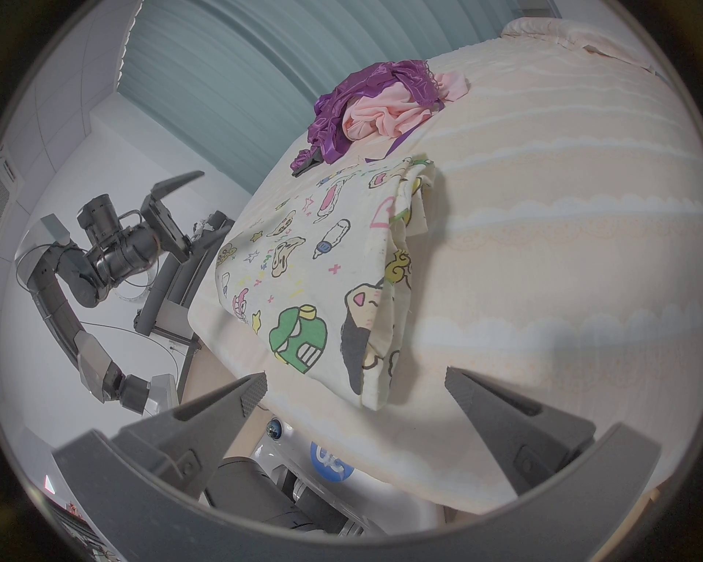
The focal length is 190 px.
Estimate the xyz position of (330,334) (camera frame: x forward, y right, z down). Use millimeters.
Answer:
(102, -11, 29)

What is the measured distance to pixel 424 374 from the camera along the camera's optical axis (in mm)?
91

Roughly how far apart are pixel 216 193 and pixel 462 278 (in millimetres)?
2649

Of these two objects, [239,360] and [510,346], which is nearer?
[510,346]

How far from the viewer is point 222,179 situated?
188.0 cm

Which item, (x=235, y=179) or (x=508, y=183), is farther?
(x=235, y=179)

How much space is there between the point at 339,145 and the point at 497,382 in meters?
0.42

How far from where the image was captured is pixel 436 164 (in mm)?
159

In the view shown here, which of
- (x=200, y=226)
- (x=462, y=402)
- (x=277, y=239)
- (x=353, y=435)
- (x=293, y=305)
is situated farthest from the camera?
(x=200, y=226)

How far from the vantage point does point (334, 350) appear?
0.10 m

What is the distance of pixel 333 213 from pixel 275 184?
63.7 cm

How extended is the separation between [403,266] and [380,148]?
0.795 feet

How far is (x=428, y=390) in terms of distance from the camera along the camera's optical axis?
0.283ft

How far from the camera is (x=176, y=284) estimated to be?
1551 mm

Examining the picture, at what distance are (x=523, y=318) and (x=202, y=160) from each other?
2.85 m

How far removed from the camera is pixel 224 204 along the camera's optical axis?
76.32 inches

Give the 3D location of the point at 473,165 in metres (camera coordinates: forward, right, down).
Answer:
(0.131, 0.107, -0.101)

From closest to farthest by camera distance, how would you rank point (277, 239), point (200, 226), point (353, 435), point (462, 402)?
point (462, 402) < point (353, 435) < point (277, 239) < point (200, 226)

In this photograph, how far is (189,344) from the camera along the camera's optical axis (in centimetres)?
173.1

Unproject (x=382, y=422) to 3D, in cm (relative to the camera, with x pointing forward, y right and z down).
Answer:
(9.1, 1.8, 7.9)

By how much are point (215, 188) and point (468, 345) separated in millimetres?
2692

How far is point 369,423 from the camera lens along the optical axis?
0.10 m
